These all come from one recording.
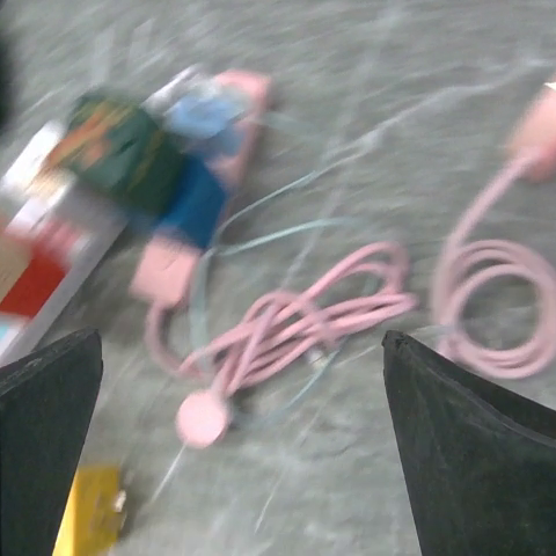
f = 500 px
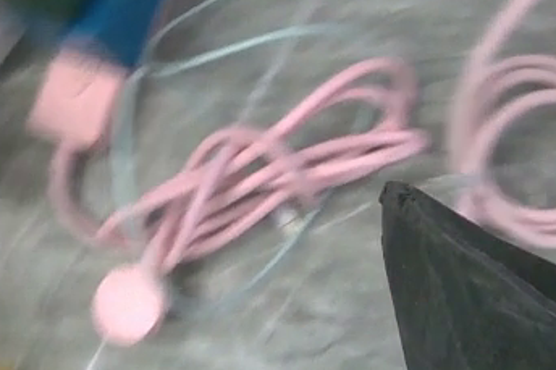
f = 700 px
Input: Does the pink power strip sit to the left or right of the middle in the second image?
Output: Left
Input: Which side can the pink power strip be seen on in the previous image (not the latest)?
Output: Left
